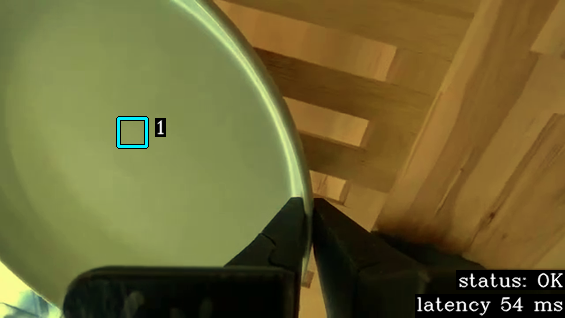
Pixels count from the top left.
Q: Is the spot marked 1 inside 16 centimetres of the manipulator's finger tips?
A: yes
